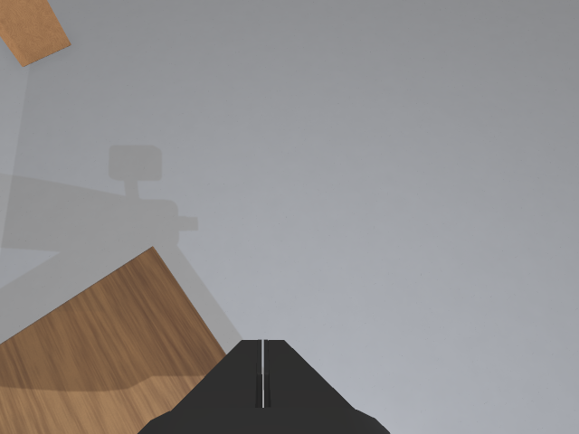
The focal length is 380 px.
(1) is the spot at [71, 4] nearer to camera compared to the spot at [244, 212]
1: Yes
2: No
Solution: 2
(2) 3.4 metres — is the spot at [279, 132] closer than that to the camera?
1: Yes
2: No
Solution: 1
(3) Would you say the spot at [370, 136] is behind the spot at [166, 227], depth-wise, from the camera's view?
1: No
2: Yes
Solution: 2
